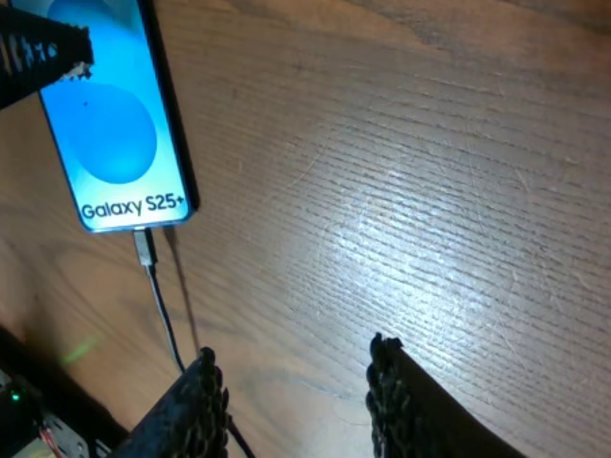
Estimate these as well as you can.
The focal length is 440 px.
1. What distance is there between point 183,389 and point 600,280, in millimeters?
158 millimeters
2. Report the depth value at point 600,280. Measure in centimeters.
16.6 centimeters
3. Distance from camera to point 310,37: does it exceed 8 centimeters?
yep
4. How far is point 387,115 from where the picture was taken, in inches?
7.2 inches
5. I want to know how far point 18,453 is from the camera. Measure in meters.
0.419 meters
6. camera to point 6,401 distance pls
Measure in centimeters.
41.9 centimeters
